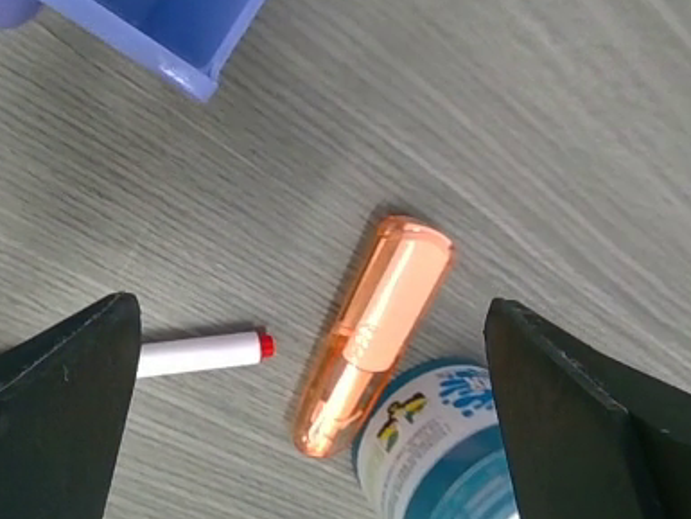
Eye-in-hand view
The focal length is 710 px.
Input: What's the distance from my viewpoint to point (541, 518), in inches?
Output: Relative to the camera, point (541, 518) sits at a depth of 4.6 in.
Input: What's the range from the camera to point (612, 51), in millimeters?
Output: The distance from the camera to point (612, 51) is 233 mm.
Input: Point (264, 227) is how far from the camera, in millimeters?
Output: Point (264, 227) appears at a camera distance of 209 mm.
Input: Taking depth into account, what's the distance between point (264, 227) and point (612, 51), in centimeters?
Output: A string stretched from point (264, 227) to point (612, 51) would measure 13.0 cm.
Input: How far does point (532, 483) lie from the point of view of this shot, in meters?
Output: In camera coordinates, point (532, 483) has a depth of 0.120 m.
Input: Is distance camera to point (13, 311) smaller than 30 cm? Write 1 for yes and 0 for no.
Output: 1
